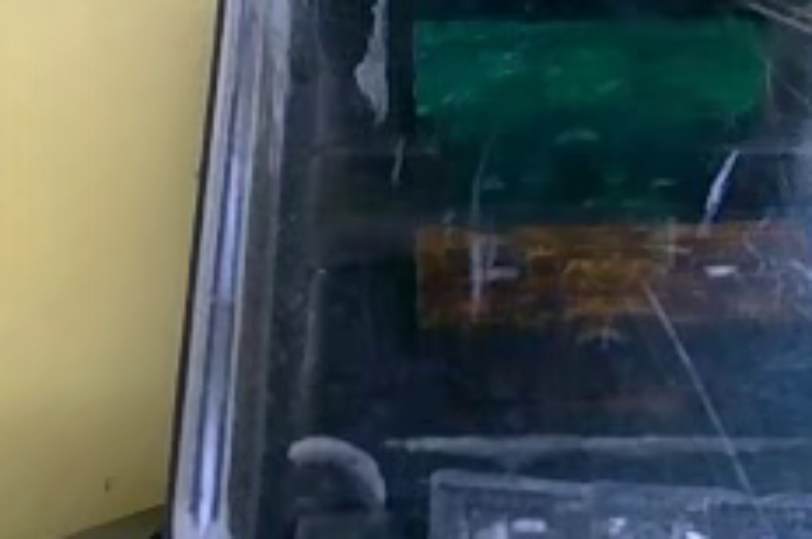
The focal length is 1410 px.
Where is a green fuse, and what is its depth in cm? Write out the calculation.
Pixel: (558, 117)
Edge pixels: (418, 119), (761, 112)
Size in the image = sqrt((761 - 418)^2 + (119 - 112)^2) = 343 px
Physical size: about 1.8 cm
Distance from the camera = focal length * physical size / size in the image = 1410 * 1.8 / 343 = 7.4 cm
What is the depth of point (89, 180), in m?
0.127
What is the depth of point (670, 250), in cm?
7.0
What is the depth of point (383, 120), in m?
0.075
